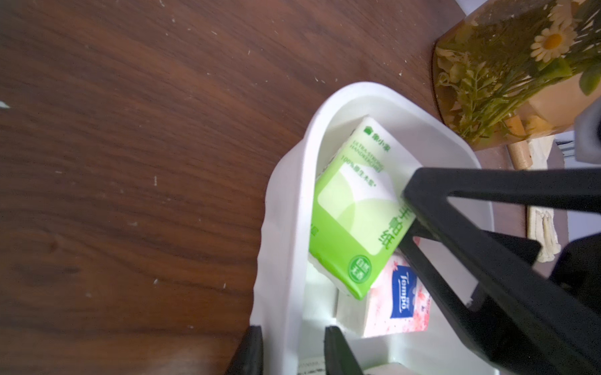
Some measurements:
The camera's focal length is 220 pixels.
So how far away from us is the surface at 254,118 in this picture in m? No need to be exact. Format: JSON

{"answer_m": 0.15}

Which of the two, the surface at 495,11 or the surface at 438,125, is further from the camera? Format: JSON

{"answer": "surface at 495,11"}

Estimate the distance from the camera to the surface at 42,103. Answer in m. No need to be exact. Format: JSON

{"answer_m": 0.10}

